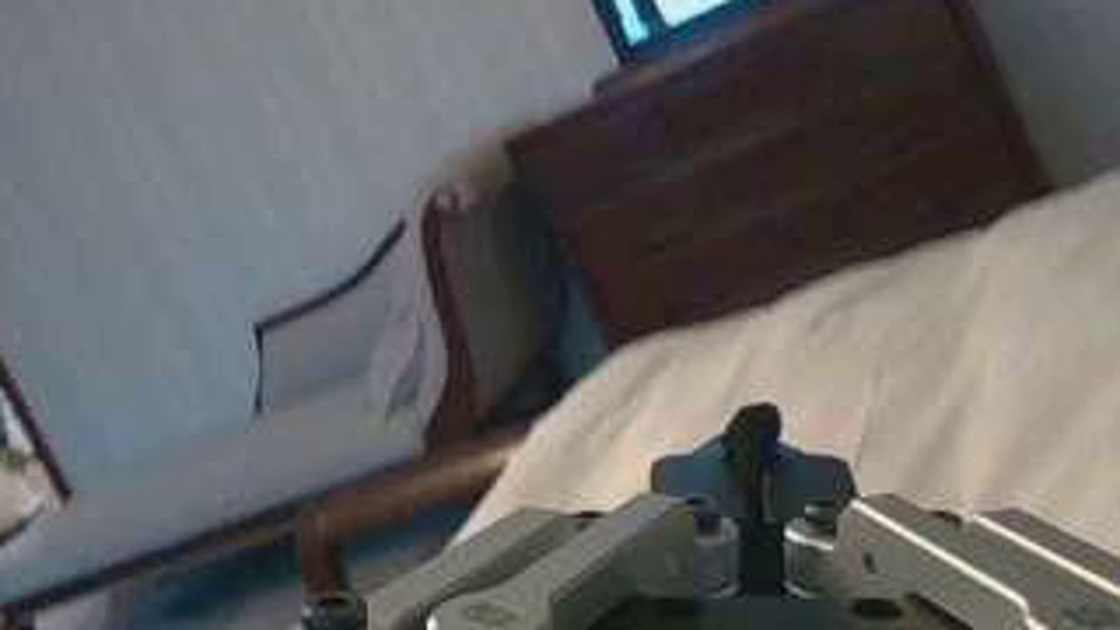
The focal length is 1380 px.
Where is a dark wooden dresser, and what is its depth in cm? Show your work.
Position in the image: (845, 127)
Opposite edges: (566, 246), (992, 60)
Size in the image = √((992 − 566)² + (246 − 60)²) = 465 px
Actual size ≈ 110.9 cm
Depth = focal length × actual size ÷ size in the image = 1380 × 110.9 ÷ 465 = 329.1 cm
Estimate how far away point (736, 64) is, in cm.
319.3
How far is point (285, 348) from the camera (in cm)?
405.2
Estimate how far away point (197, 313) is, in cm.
421.0
